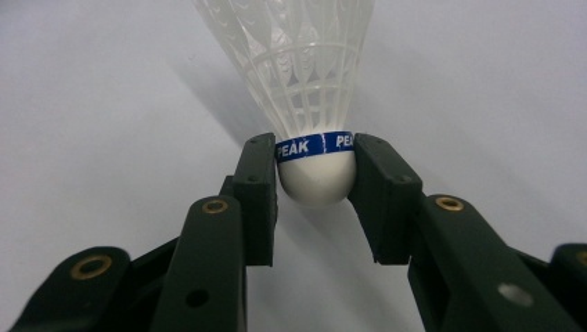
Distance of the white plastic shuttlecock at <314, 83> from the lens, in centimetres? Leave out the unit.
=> 9.6
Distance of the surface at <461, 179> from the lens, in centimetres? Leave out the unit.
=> 12.9
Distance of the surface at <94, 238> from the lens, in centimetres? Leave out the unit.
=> 12.1
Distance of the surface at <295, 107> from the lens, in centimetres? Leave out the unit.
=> 9.9
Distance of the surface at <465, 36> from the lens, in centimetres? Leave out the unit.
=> 15.4
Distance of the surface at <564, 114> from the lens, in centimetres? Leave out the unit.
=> 13.9
